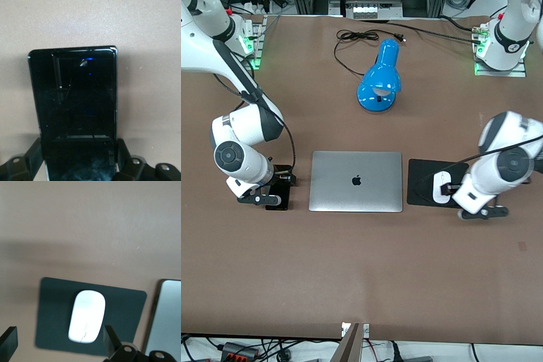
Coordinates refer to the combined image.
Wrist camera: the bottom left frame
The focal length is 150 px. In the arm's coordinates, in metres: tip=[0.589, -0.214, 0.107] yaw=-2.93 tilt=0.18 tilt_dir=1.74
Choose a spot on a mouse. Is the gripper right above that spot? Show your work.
Mouse: pixel (86, 316)
Going straight down, the gripper lands at: (65, 290)
Error right in the image ≈ 0.040 m
Error up in the image ≈ -0.047 m
Image right, in the arm's axes = (cos(yaw), sin(yaw)) = (cos(-2.93), sin(-2.93)) = (-0.978, -0.210)
Image up, in the arm's axes = (-sin(yaw), cos(yaw)) = (0.210, -0.978)
Move = error right · image right + error up · image up = 0.040 · (-0.978, -0.210) + (-0.047) · (0.210, -0.978) = (-0.049, 0.038) m
Target = tip + move = (0.589, -0.214) + (-0.049, 0.038) = (0.540, -0.176) m
Length of the move = √((-0.049)² + 0.038²) = 0.062 m
Lined up (within 0.02 m)? 0.062 ≥ 0.02, so no
